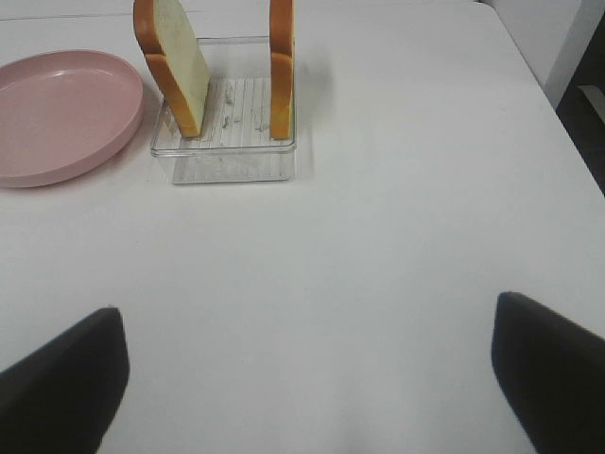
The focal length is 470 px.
Relative to my fingers, the slice at (x=166, y=40) is on my left.
From the wrist cam's viewpoint, getting the tool on the slice at (x=166, y=40) means going up.
The z-distance from the camera to the slice at (x=166, y=40) is 41.3cm.
